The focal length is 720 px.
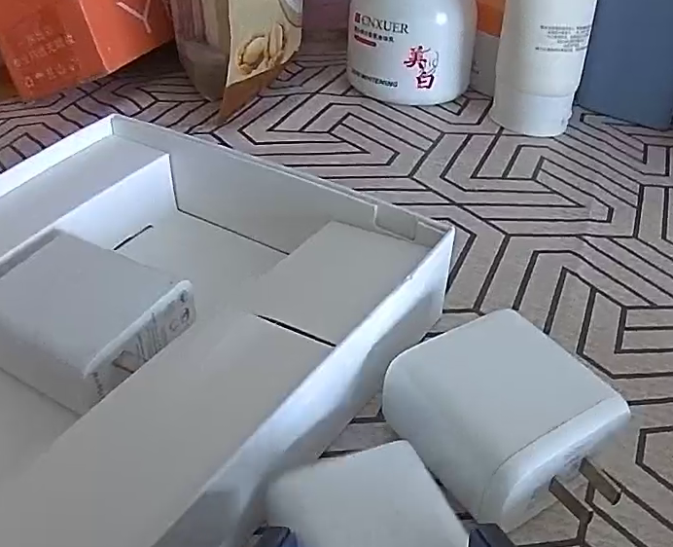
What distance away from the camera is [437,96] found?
1.415ft

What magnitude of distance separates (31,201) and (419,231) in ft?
0.511

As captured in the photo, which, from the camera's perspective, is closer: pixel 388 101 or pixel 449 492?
pixel 449 492

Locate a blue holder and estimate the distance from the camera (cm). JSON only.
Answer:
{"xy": [646, 35], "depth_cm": 40.3}

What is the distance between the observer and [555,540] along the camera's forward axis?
0.195 meters

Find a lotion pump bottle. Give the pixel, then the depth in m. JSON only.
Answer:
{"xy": [412, 25], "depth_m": 0.405}

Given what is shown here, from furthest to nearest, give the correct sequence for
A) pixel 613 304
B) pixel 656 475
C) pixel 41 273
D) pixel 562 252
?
1. pixel 562 252
2. pixel 613 304
3. pixel 41 273
4. pixel 656 475

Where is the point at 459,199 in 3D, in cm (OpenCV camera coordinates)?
(5.9, -3.7, 34.9)

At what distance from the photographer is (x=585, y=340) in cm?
26.7

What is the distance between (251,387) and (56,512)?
2.49 inches

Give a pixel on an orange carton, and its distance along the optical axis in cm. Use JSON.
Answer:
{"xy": [53, 25], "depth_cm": 39.8}

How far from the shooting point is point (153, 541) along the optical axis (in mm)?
151

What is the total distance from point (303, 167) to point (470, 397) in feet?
0.654

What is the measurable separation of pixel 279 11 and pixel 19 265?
0.227 meters

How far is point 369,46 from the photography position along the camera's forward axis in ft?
1.387

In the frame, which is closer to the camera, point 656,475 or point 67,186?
point 656,475

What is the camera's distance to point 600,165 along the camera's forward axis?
0.390 meters

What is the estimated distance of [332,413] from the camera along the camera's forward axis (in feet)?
0.696

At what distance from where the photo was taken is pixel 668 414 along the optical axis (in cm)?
23.7

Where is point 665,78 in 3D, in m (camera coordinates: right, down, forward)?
(0.205, -0.130, 0.418)
